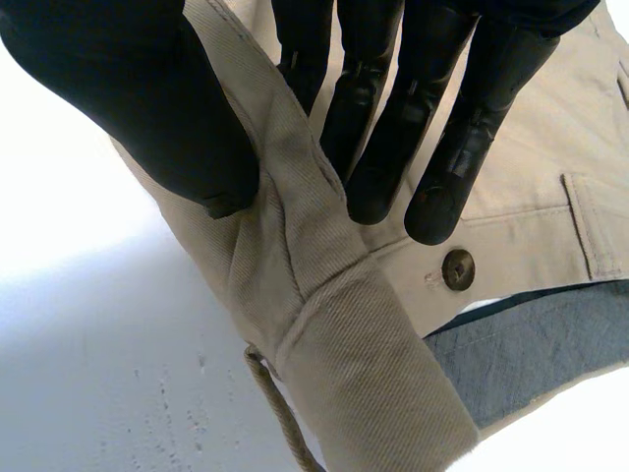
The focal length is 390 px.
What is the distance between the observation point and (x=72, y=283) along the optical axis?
131 millimetres

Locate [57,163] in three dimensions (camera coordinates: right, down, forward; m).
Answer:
(-0.092, -0.025, 0.140)

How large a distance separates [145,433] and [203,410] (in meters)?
0.019

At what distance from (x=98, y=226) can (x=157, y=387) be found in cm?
6.1

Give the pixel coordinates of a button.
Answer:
(457,268)

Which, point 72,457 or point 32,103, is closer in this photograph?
point 72,457

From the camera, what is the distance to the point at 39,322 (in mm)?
126

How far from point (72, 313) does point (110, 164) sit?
5.5 cm

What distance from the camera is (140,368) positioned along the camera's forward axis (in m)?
0.130

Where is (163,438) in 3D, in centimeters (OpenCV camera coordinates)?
(-4.8, 6.7, 12.6)

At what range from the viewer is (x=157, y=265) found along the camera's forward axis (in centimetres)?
14.1

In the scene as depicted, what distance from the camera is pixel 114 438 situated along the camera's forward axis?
12.3 cm

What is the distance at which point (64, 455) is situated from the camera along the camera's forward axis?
11.8cm

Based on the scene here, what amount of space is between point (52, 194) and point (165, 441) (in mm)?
94

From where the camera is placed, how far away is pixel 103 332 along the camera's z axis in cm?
13.0

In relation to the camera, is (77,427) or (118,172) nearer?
(77,427)

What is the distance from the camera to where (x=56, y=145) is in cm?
14.1
